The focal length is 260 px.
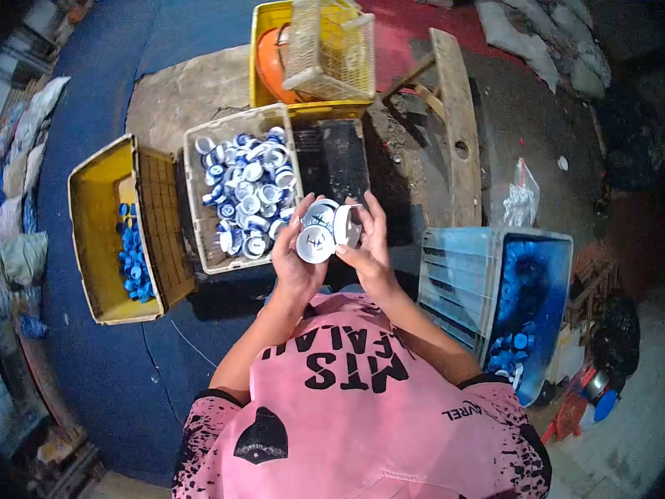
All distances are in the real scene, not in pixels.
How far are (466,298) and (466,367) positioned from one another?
0.28 m

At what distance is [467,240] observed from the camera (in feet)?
1.99

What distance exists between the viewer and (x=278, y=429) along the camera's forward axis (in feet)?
0.59

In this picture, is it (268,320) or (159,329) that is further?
(159,329)

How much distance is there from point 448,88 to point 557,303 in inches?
36.88

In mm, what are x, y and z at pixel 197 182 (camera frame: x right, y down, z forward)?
(-431, -211, 709)

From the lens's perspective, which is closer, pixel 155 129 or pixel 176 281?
pixel 176 281

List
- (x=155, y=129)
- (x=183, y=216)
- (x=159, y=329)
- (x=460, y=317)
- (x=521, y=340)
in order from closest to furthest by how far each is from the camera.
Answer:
(x=460, y=317)
(x=521, y=340)
(x=183, y=216)
(x=155, y=129)
(x=159, y=329)

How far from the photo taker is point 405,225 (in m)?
1.48

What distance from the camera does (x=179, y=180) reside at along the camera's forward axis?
0.88 meters

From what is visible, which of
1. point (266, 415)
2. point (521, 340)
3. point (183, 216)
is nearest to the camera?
point (266, 415)

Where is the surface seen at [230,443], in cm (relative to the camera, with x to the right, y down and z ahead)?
(-10.1, 18.9, 18.1)

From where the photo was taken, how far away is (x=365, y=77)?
2.512 feet

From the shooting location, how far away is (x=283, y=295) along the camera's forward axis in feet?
1.24

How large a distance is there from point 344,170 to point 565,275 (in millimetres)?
859

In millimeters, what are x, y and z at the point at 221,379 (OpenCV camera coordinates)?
(-183, 213, 351)

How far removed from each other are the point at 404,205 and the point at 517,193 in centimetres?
88.7

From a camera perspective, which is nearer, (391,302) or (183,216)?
(391,302)

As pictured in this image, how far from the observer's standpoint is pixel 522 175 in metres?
1.44

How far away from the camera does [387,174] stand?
1414 mm

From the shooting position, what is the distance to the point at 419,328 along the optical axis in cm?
35.7

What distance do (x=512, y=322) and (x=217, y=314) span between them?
5.025 feet

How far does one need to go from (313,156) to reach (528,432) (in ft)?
3.11
